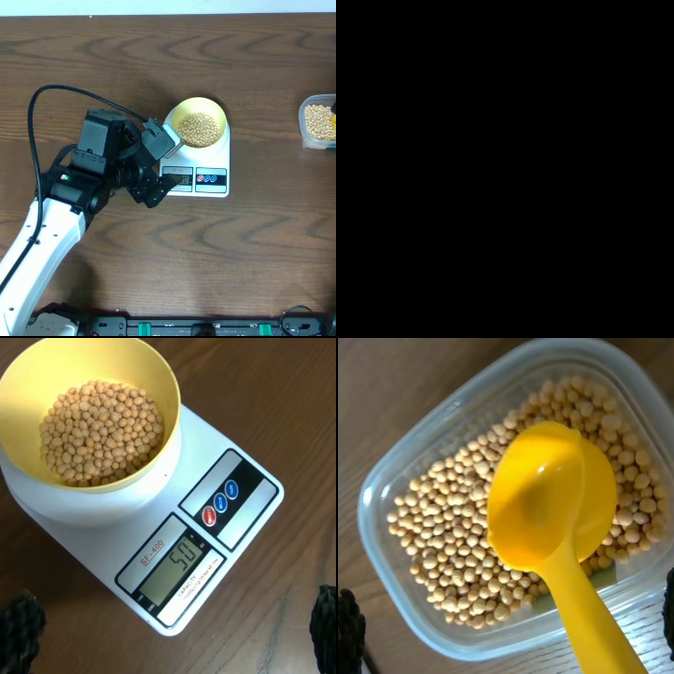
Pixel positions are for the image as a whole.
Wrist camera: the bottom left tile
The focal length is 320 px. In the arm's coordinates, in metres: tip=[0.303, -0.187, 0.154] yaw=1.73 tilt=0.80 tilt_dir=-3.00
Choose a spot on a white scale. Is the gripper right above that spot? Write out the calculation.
White scale: at (242, 497)
Where the gripper would land: (174, 611)
Offset right in the picture ≈ 0.053 m
Offset up in the picture ≈ 0.087 m
Picture right, in the arm's axes = (cos(yaw), sin(yaw)) = (cos(1.73), sin(1.73)) = (-0.159, 0.987)
Picture up, in the arm's axes = (-sin(yaw), cos(yaw)) = (-0.987, -0.159)
Move = offset right × picture right + offset up × picture up = 0.053 × (-0.159, 0.987) + 0.087 × (-0.987, -0.159) = (-0.094, 0.038) m
Target = tip + move = (0.303, -0.187) + (-0.094, 0.038) = (0.209, -0.149) m
Length of the move = √((-0.094)² + 0.038²) = 0.101 m
Lined up (within 0.02 m)? 0.101 ≥ 0.02, so no
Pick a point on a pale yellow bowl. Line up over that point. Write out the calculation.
Pale yellow bowl: at (91, 417)
Where the gripper would land: (174, 611)
Offset right in the picture ≈ -0.064 m
Offset up in the picture ≈ 0.134 m
Picture right, in the arm's axes = (cos(yaw), sin(yaw)) = (cos(1.73), sin(1.73)) = (-0.159, 0.987)
Picture up, in the arm's axes = (-sin(yaw), cos(yaw)) = (-0.987, -0.159)
Move = offset right × picture right + offset up × picture up = -0.064 × (-0.159, 0.987) + 0.134 × (-0.987, -0.159) = (-0.122, -0.084) m
Target = tip + move = (0.303, -0.187) + (-0.122, -0.084) = (0.181, -0.271) m
Length of the move = √((-0.122)² + (-0.084)²) = 0.148 m
Lined up to begin with (within 0.02 m)? 0.148 ≥ 0.02, so no
